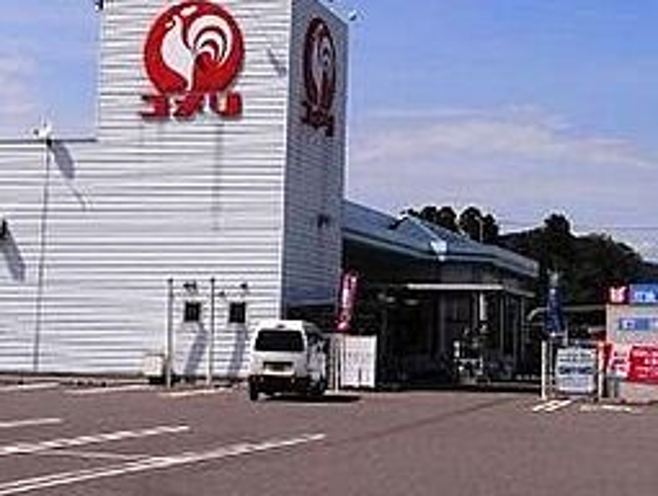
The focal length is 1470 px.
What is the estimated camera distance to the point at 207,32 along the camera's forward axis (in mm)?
44959

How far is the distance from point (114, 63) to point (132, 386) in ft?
33.0

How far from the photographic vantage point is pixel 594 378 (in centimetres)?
4148

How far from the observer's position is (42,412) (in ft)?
95.1

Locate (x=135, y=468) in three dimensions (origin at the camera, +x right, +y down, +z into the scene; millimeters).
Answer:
(-2297, 2630, 18287)

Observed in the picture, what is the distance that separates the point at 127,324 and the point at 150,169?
184 inches

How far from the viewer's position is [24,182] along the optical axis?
46713mm

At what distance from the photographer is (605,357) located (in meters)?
41.5

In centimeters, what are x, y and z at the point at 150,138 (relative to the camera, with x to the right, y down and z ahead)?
(-539, -336, 4540)

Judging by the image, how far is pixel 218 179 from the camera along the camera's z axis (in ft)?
146

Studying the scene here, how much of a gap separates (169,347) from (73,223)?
17.1 feet

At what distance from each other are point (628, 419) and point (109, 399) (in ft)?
39.2

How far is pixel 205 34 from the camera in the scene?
44942 mm

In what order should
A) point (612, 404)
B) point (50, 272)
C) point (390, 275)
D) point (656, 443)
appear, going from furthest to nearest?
point (390, 275) > point (50, 272) > point (612, 404) > point (656, 443)

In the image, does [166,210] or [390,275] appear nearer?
[166,210]

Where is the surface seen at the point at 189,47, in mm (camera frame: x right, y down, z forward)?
(-4228, -6089, 45055)

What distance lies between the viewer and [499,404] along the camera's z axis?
122ft

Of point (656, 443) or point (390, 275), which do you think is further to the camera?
point (390, 275)

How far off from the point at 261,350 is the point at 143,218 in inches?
390

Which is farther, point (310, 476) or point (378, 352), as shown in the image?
point (378, 352)

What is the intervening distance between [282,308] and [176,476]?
25.9 meters

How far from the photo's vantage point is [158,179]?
4507cm

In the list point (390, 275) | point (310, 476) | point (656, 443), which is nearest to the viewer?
point (310, 476)
